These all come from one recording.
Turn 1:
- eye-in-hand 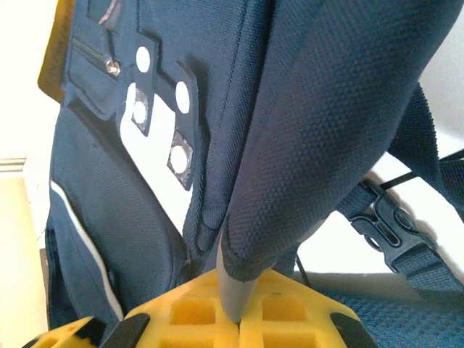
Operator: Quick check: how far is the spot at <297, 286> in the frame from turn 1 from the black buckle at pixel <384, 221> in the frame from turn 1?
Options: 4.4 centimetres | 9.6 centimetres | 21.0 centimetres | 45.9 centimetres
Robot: 9.6 centimetres
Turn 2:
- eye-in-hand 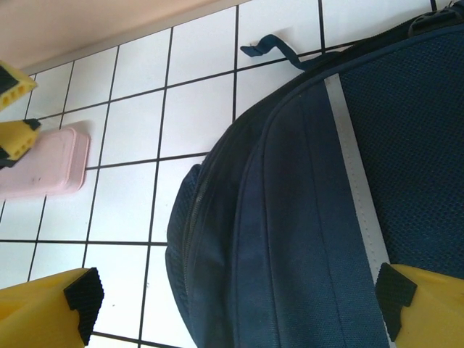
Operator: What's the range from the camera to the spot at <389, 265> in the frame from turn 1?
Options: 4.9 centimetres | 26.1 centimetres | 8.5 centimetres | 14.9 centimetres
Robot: 14.9 centimetres
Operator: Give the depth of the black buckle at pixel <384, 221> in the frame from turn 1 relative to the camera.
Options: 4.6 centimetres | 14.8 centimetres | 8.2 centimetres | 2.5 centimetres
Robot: 14.8 centimetres
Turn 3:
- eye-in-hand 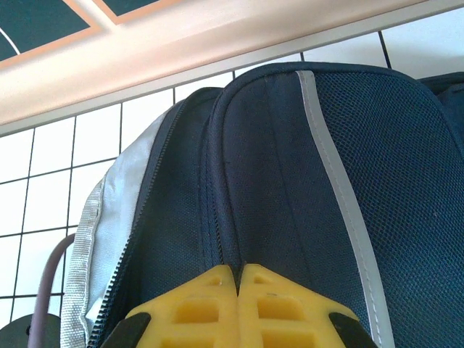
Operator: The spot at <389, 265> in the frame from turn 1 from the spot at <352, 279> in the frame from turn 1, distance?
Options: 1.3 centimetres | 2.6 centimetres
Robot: 2.6 centimetres
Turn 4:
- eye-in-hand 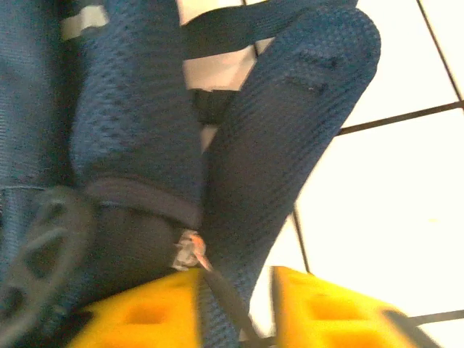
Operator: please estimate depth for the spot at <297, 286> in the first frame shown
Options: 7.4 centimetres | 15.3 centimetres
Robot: 7.4 centimetres
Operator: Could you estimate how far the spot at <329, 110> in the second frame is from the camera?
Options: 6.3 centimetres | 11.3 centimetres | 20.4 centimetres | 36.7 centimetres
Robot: 20.4 centimetres
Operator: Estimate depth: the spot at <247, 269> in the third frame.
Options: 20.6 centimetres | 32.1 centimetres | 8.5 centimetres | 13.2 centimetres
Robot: 8.5 centimetres
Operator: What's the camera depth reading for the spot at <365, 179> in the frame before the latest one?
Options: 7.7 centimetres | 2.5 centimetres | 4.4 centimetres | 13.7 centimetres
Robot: 13.7 centimetres
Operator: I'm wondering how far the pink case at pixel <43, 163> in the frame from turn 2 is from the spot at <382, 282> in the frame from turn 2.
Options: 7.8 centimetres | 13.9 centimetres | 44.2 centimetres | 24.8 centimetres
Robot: 44.2 centimetres
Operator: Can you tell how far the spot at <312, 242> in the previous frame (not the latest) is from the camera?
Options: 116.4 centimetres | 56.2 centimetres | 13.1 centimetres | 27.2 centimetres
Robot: 13.1 centimetres
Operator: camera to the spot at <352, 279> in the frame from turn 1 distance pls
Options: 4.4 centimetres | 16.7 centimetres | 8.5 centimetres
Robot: 16.7 centimetres
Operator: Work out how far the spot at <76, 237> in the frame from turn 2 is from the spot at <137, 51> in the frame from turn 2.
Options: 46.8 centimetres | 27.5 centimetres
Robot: 27.5 centimetres
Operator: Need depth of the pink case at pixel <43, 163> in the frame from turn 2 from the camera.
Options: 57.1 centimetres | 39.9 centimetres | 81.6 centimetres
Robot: 39.9 centimetres
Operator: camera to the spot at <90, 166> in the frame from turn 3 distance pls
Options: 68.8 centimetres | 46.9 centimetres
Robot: 46.9 centimetres
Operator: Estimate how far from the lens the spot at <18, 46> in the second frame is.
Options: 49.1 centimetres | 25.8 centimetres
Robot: 49.1 centimetres
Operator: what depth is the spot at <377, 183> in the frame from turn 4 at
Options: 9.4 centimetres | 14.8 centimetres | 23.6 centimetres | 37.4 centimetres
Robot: 14.8 centimetres
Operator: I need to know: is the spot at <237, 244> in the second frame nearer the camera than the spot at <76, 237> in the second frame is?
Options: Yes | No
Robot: Yes
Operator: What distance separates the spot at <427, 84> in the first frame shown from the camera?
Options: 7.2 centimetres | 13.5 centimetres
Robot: 13.5 centimetres
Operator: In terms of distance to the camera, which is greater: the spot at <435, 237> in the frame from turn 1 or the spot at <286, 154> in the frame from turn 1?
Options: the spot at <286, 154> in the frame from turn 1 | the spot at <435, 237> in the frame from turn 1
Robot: the spot at <435, 237> in the frame from turn 1
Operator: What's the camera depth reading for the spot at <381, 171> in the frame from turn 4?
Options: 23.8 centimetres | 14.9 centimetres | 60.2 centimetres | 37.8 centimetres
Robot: 14.9 centimetres
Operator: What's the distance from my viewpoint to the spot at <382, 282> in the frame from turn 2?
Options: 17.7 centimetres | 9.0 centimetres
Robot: 9.0 centimetres
